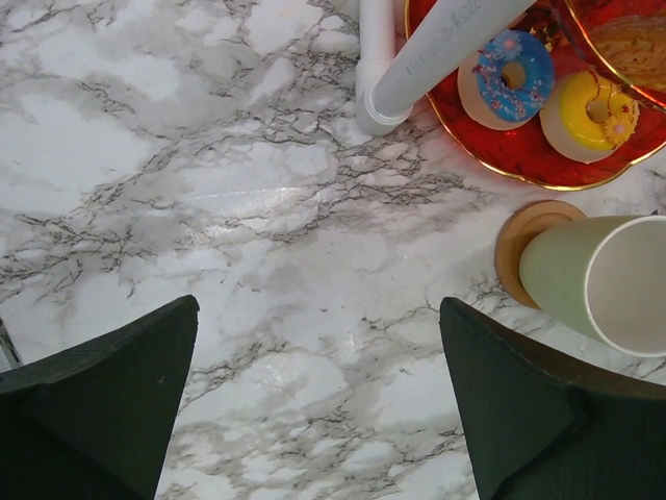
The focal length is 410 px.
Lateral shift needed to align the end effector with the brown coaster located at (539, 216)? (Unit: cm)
About 17.1 cm right, I think.
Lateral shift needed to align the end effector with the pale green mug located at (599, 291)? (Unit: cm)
About 20.5 cm right, I think.
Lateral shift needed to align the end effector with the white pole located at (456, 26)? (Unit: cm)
About 5.0 cm right, I think.
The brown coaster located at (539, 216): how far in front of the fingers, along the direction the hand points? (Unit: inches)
Approximately 6.0 in.
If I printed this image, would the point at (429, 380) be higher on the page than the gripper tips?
No.
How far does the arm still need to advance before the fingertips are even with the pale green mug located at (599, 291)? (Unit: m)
0.093 m more.
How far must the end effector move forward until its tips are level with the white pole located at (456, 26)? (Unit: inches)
3.0 in more.
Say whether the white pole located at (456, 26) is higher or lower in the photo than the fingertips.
The white pole located at (456, 26) is higher in the photo.
